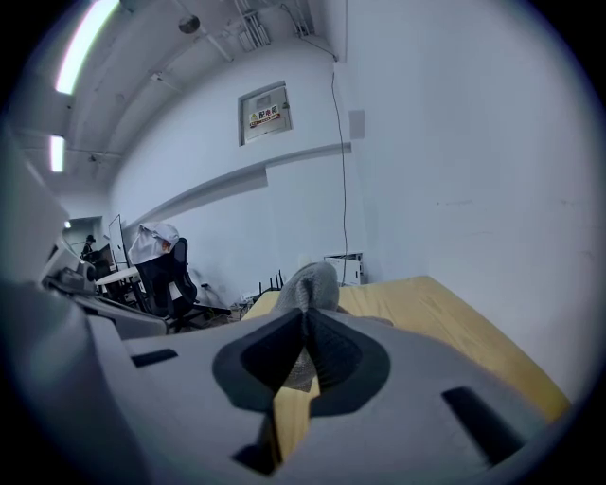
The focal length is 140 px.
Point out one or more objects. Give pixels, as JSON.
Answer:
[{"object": "cloth", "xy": [311, 288]}]

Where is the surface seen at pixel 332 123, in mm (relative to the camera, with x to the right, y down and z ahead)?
(209, -824, 845)

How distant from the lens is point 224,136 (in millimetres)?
1012

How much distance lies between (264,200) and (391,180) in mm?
949

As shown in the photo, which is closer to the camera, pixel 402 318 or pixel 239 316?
pixel 402 318

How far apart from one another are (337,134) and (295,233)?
2.590ft

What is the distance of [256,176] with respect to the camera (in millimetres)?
1150

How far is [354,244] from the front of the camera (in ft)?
3.330

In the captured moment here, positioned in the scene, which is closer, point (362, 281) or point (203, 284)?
point (362, 281)

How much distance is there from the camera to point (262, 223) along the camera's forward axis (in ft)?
3.945

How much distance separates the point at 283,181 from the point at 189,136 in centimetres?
124.4

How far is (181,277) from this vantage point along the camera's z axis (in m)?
1.092

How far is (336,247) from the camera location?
3.420 ft

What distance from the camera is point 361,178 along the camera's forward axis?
2.960 ft

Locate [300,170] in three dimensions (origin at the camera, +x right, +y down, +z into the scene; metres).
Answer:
(-0.022, -0.503, 0.994)

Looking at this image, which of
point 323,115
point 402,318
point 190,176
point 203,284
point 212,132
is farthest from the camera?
point 203,284

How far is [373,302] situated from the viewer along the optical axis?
0.351 meters

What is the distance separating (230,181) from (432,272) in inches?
60.29
